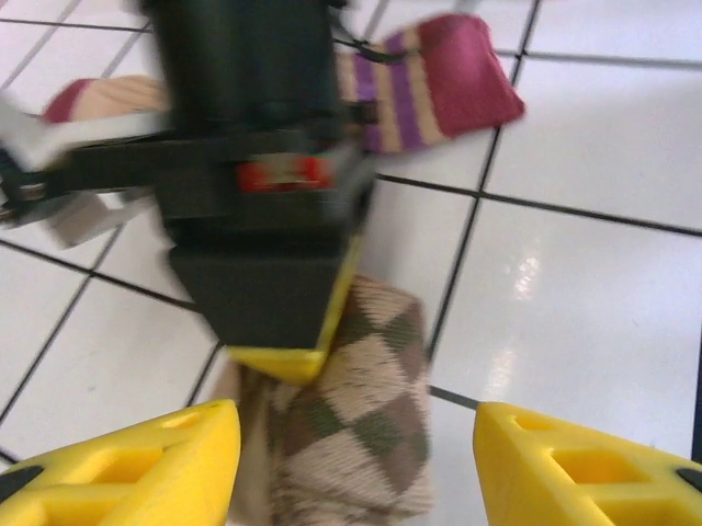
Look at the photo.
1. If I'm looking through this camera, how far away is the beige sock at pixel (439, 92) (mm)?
233 mm
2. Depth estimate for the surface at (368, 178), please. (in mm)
139 mm
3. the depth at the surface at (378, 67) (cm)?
25.6 cm
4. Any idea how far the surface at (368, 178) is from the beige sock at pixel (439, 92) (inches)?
4.8 in
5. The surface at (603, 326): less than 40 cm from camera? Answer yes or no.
yes
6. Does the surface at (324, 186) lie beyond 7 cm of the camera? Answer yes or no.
yes
